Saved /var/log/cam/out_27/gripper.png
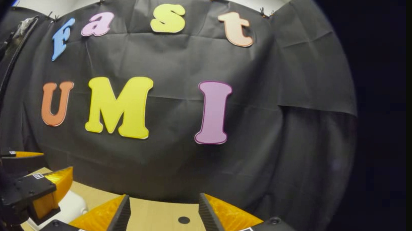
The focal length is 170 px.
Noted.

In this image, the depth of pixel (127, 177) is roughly 708 mm.
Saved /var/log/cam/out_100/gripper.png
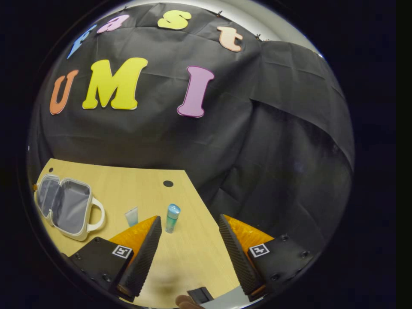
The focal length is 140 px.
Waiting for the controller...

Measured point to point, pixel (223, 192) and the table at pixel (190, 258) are 783 mm apart.
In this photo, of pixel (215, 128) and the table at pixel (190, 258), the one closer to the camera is the table at pixel (190, 258).
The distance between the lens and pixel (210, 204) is 1190 mm.
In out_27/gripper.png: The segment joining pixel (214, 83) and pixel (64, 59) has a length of 873 mm.
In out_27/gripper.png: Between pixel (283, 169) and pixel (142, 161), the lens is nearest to pixel (142, 161).
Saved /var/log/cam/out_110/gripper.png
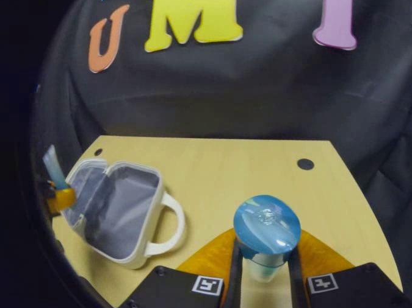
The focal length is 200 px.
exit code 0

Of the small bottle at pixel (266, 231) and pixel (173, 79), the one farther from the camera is pixel (173, 79).
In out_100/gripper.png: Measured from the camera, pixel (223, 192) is 1100 mm away.
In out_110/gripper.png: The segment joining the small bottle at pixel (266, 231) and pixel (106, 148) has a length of 780 mm.
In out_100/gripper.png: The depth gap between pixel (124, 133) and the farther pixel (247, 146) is 312 mm.
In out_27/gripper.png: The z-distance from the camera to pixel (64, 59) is 660 mm.
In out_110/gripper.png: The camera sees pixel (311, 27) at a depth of 444 mm.
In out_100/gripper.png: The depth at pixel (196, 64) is 628 mm.
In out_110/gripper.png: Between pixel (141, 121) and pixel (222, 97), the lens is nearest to pixel (222, 97).
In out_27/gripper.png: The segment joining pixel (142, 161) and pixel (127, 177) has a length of 137 mm.
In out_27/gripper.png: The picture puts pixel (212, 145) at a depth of 768 mm.
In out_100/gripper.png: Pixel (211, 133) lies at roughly 881 mm from the camera.
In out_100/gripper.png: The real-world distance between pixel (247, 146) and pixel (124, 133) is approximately 787 mm.
